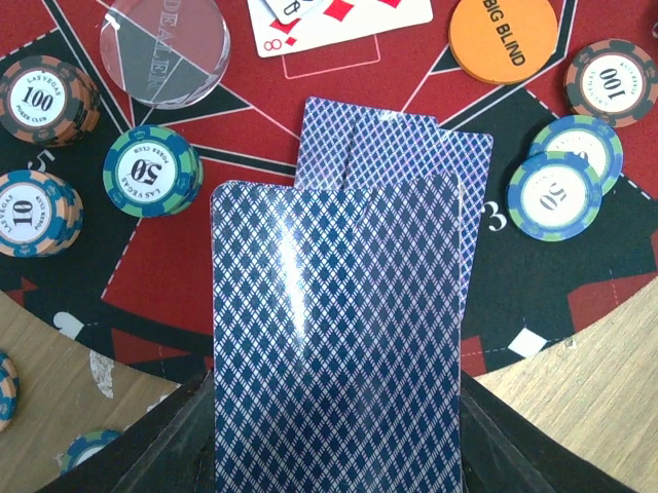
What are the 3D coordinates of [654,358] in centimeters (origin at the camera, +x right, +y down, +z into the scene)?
(14.7, 4.9, 18.0)

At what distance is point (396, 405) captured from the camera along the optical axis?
8.2 cm

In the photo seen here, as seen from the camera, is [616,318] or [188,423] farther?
[616,318]

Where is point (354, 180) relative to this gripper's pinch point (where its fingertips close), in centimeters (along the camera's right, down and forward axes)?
(1.1, -6.6, 8.7)

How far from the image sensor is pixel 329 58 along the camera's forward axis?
191 millimetres

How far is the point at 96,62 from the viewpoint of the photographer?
0.20m

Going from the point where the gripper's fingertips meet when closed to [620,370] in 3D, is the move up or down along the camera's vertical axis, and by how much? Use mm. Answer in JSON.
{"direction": "down", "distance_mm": 20}

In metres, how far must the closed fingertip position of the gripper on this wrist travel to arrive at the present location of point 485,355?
0.11

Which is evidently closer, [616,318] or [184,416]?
[184,416]

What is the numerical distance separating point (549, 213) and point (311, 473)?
0.15 meters

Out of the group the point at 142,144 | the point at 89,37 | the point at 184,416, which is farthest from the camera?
the point at 89,37

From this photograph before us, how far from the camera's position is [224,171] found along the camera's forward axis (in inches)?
7.52

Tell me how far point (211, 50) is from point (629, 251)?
0.696 feet

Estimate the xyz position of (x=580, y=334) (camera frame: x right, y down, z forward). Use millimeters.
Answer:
(115, 38, 182)

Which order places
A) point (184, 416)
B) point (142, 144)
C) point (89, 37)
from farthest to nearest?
1. point (89, 37)
2. point (142, 144)
3. point (184, 416)

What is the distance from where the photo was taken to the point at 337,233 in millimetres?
86

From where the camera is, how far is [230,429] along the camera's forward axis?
8.3 cm

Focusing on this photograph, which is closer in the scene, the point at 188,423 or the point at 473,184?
the point at 188,423

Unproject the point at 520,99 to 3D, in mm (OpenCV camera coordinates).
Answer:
(89, -70, 185)

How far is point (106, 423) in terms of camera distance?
191 mm

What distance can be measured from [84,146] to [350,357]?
18.2 cm

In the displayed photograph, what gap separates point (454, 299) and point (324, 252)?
2.8 centimetres

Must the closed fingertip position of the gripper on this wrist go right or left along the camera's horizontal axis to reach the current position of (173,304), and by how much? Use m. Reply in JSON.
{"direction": "left", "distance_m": 0.073}

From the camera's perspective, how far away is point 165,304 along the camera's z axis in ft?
0.62

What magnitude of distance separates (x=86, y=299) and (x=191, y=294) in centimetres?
5.2

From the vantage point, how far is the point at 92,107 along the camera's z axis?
18.7cm

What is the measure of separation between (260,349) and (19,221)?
162mm
